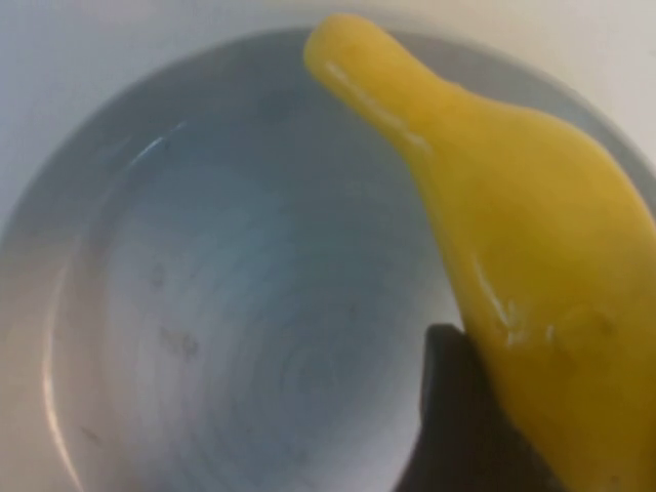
Assess if pixel [30, 49] is at a larger distance from the camera than pixel [525, 460]. True or false?
true

So how far away from us is pixel [99, 219] in this picture? No need to be exact.
16 cm

Say the depth of pixel [93, 281]. No need to be exact.
17 cm

How far away does pixel [139, 275] sit from the point where this was shot? No need to be exact.
17 cm

